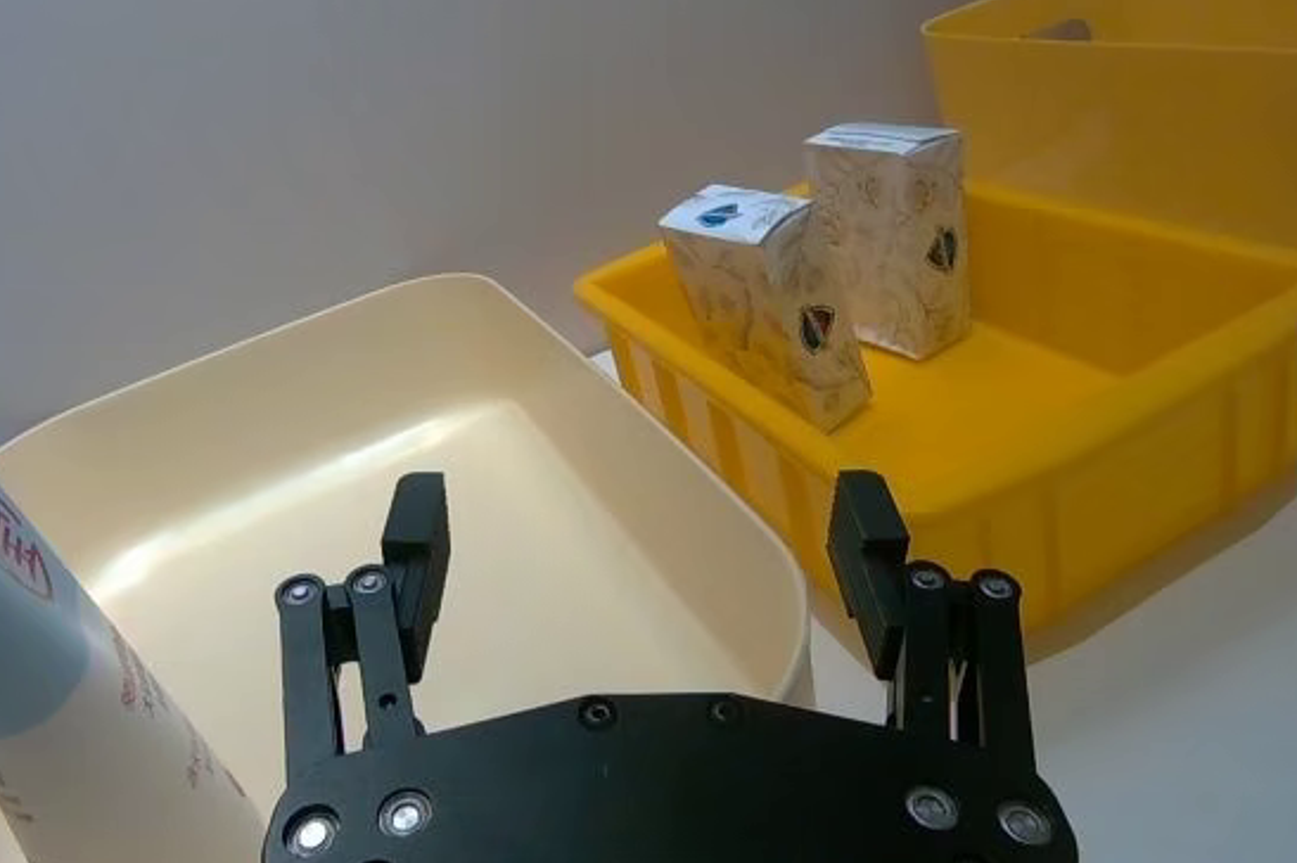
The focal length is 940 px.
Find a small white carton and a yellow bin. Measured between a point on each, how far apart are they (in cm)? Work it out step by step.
Small white carton: at (745, 250), depth: about 34.9 cm
Yellow bin: at (1177, 84), depth: about 38.1 cm
Offset in the image plane: about 19.7 cm
Depth offset = 38.1 - 34.9 = 3.2 cm
Distance = sqrt(offset in the image plane^2 + depth offset^2) = sqrt(19.7^2 + 3.2^2) = 20.0 cm
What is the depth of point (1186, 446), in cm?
27.5
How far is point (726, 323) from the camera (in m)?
0.386
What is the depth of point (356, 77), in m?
0.439
